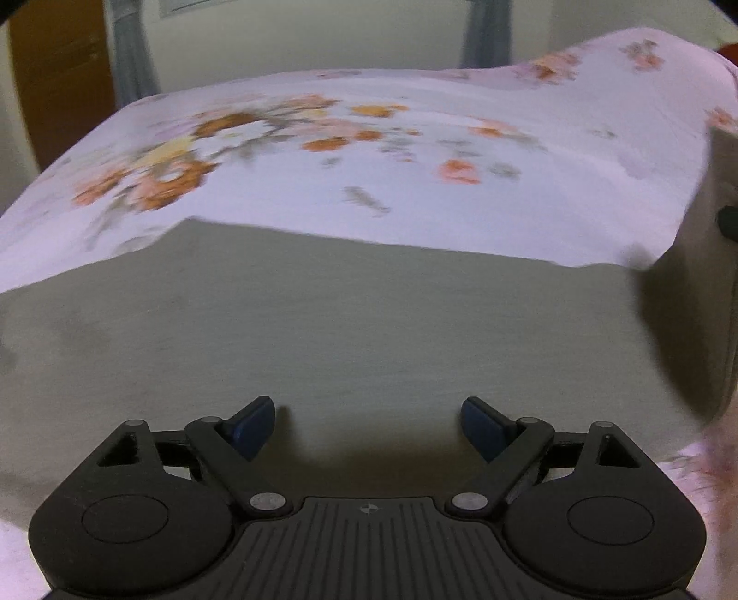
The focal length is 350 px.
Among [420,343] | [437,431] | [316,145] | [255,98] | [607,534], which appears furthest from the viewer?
[255,98]

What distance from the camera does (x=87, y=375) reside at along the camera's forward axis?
178 mm

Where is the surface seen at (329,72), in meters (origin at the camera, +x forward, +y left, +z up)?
(0.848, 0.122, 0.749)

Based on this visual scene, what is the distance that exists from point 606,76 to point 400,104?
19.17 inches

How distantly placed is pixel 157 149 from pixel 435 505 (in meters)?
0.632

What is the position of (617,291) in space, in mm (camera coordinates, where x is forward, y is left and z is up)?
(248, -220, 26)

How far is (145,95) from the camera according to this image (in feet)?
3.995

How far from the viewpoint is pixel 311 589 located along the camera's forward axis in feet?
0.130

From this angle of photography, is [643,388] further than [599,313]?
No

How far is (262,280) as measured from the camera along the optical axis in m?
0.232

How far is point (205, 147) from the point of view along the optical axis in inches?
16.80

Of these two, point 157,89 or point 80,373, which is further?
point 157,89

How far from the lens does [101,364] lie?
0.605 ft

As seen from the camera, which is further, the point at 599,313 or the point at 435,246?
the point at 435,246

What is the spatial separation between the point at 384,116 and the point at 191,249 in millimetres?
424

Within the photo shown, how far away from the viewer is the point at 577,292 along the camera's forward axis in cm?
24.1

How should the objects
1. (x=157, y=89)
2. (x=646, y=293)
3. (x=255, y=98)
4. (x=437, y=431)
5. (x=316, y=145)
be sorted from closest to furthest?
(x=437, y=431) → (x=646, y=293) → (x=316, y=145) → (x=255, y=98) → (x=157, y=89)

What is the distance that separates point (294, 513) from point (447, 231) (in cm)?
27.9

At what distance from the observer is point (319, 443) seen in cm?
16.8

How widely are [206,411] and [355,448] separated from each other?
8.5 cm

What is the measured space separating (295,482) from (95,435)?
13.2 centimetres

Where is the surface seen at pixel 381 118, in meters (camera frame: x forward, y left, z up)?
(0.502, -0.021, 0.333)

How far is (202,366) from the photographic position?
191 mm
